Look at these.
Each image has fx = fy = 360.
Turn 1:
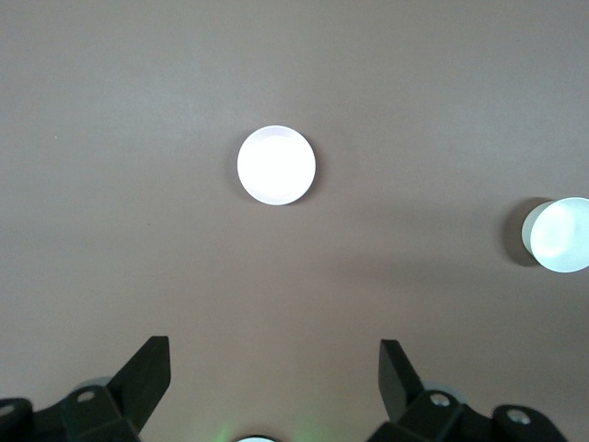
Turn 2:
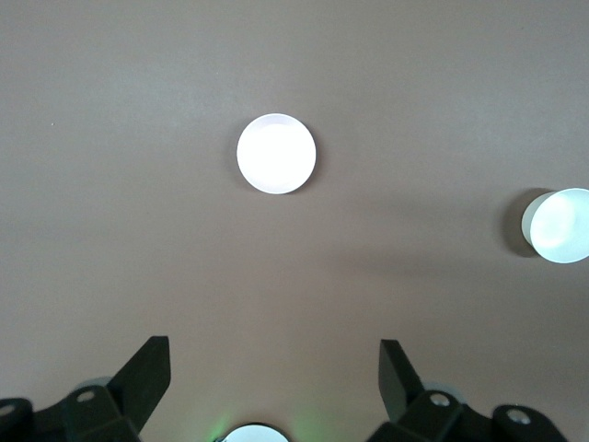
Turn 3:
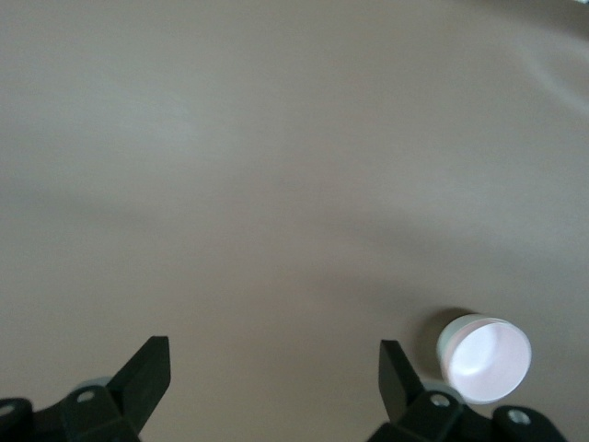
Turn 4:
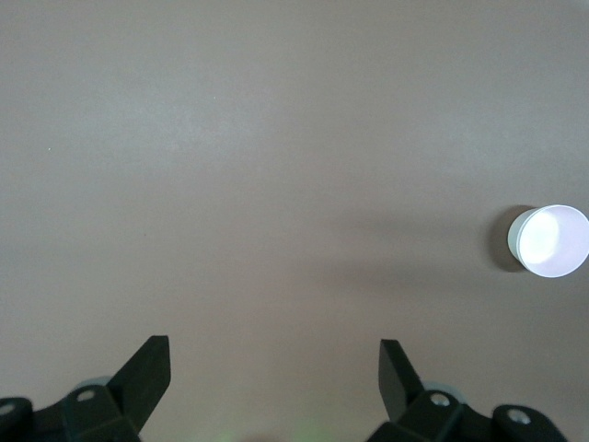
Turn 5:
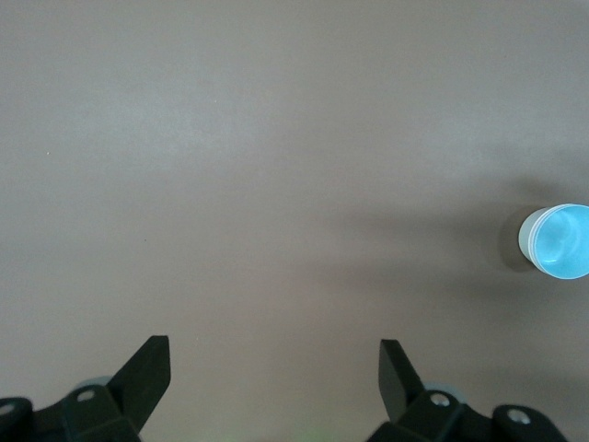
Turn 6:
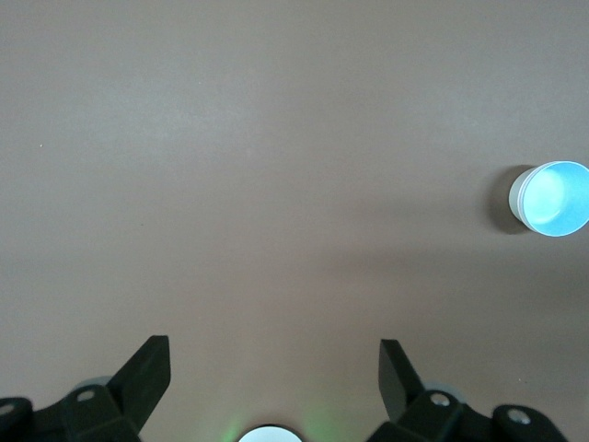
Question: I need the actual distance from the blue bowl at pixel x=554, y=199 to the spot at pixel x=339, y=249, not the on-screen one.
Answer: 36.5 cm.

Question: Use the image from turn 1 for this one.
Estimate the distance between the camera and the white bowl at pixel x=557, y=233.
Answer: 56.3 cm.

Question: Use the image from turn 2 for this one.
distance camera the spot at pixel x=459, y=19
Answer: 53.2 cm.

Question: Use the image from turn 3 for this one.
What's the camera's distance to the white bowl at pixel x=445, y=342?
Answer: 51.1 cm.

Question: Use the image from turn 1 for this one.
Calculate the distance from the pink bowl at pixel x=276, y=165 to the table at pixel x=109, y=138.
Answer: 28.1 cm.

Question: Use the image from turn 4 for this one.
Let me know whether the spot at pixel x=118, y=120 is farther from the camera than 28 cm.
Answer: Yes.

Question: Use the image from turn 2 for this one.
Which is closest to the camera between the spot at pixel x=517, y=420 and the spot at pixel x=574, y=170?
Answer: The spot at pixel x=517, y=420.

